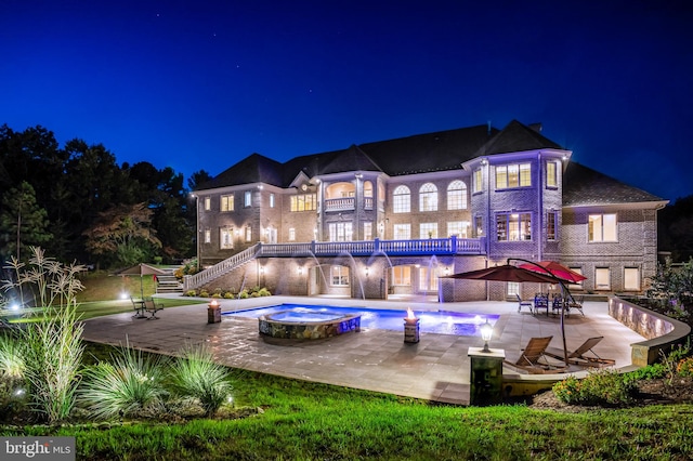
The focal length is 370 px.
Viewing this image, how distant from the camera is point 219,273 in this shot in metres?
26.5

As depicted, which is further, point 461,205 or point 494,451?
point 461,205

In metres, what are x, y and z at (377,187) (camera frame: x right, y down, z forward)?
(2.36, -3.27, 28.25)

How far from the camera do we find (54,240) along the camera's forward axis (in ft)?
115

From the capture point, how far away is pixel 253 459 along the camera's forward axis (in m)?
4.03

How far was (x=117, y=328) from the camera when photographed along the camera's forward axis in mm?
14273

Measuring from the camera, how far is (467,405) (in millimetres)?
6375

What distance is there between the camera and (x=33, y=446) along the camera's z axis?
436 centimetres

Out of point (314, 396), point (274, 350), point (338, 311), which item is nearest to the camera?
point (314, 396)

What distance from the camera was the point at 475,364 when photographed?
21.3 ft

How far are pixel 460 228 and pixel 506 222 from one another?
4.00 m

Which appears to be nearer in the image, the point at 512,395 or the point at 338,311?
the point at 512,395

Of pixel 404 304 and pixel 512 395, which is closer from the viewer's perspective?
pixel 512 395

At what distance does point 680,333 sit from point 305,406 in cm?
873

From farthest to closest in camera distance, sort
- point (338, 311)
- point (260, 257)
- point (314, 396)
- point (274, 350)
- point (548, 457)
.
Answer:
point (260, 257) > point (338, 311) > point (274, 350) > point (314, 396) > point (548, 457)

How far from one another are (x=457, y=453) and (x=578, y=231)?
78.2 feet

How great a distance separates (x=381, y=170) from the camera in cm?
2873

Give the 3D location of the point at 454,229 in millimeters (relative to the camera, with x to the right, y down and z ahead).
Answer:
(7956, -40, 27266)

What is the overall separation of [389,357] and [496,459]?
5773mm

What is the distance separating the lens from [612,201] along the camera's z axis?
22969 millimetres

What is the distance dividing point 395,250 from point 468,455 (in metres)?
19.9

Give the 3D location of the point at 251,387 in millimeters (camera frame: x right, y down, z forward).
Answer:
(-1892, 3147, 7375)

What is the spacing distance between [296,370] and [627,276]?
76.6 feet
